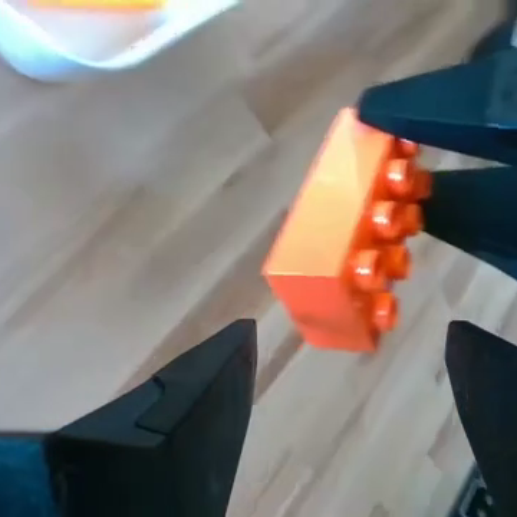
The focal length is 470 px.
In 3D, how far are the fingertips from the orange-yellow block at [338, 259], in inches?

0.8 in.

